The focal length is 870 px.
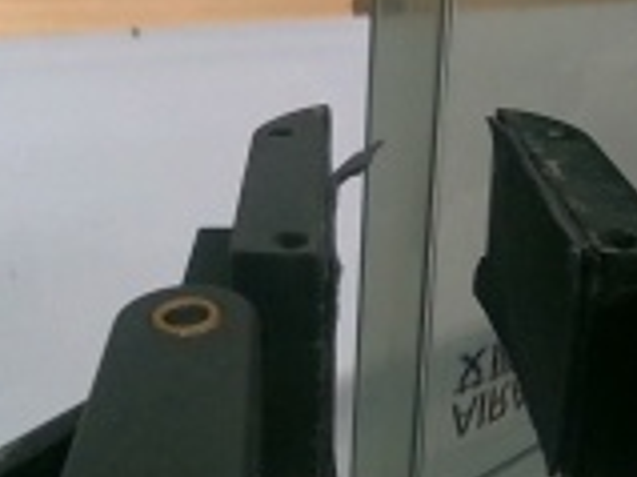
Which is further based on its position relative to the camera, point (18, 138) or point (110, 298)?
point (18, 138)

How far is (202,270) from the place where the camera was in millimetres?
90

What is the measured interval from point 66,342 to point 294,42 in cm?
15.2

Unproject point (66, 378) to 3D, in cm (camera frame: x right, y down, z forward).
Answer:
(-5.2, 2.9, 18.2)

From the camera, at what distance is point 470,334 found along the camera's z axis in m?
0.137

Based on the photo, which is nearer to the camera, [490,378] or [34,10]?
[490,378]

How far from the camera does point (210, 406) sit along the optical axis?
6.4 cm

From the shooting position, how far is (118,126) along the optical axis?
0.781ft

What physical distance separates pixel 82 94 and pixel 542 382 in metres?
0.183

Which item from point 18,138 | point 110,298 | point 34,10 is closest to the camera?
point 110,298

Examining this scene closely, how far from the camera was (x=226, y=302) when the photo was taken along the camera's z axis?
2.99 inches

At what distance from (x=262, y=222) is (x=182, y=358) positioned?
21mm

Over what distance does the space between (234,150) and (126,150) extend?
0.106ft

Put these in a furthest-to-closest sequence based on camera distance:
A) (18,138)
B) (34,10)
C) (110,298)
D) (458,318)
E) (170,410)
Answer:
(34,10) > (18,138) > (110,298) > (458,318) > (170,410)

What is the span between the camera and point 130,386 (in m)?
0.066

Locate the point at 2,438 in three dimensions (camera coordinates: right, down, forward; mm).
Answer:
(-60, 38, 168)

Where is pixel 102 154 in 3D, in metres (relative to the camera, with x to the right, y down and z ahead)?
(-0.057, -0.022, 0.229)

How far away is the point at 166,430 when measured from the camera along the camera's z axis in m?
0.062

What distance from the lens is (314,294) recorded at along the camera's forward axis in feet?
0.267

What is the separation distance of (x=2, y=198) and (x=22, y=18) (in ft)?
0.350

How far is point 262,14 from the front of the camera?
1.144ft

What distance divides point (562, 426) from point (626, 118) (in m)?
0.101

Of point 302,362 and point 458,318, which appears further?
point 458,318
